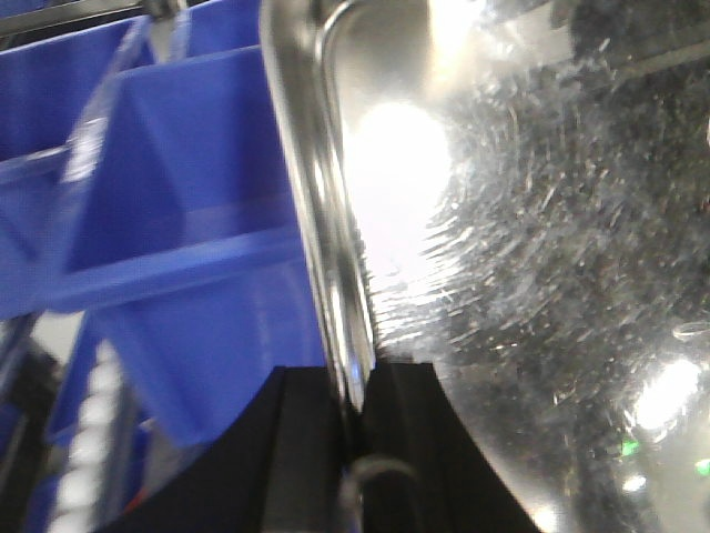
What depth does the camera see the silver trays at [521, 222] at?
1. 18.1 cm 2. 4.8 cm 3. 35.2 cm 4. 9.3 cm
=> 1
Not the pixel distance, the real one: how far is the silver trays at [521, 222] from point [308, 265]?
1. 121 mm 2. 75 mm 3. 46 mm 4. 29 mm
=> 2
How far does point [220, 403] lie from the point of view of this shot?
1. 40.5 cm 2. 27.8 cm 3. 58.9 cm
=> 1
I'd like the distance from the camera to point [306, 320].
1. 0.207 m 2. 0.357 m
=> 2
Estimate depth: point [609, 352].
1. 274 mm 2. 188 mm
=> 2
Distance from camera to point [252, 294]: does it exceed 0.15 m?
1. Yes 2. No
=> 1
